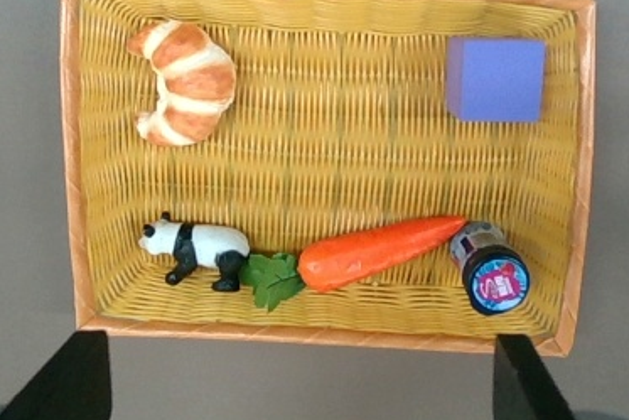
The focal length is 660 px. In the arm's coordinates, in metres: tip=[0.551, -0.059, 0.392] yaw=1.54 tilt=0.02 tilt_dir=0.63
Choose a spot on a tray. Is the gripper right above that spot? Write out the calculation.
Tray: pixel (339, 139)
Where the gripper would land: (324, 150)
Gap right in the image ~ 0.013 m
Gap up in the image ~ 0.009 m
Image right, in the arm's axes = (cos(yaw), sin(yaw)) = (cos(1.54), sin(1.54)) = (0.031, 1.000)
Image up, in the arm's axes = (-sin(yaw), cos(yaw)) = (-1.000, 0.031)
Move = gap right * image right + gap up * image up = 0.013 * (0.031, 1.000) + 0.009 * (-1.000, 0.031) = (-0.009, 0.013) m
New position = tip + move = (0.551, -0.059) + (-0.009, 0.013) = (0.542, -0.046) m
Distance to move = sqrt((-0.009)**2 + 0.013**2) = 0.016 m
Lined up (within 0.02 m)? 0.016 < 0.02, so yes
